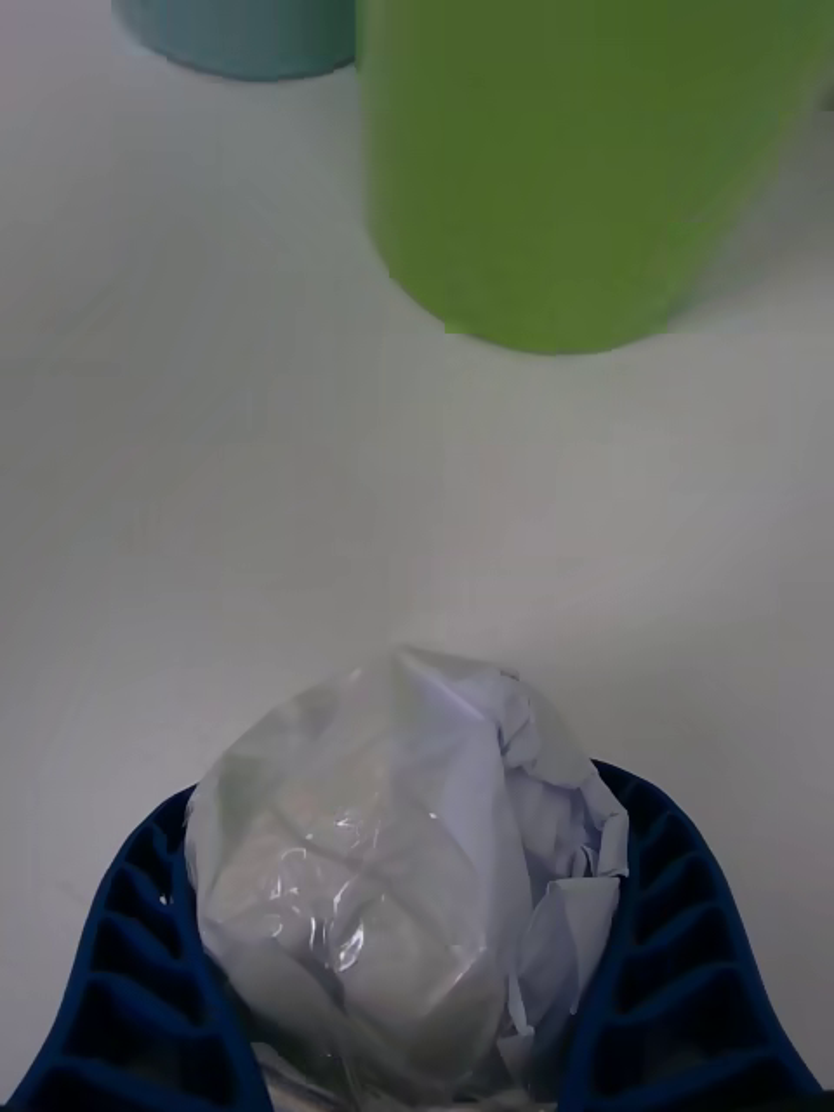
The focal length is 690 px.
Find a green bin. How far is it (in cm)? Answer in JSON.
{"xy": [574, 167], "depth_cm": 18.6}
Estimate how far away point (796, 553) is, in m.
0.246
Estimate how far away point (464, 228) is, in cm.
22.1
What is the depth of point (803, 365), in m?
0.272
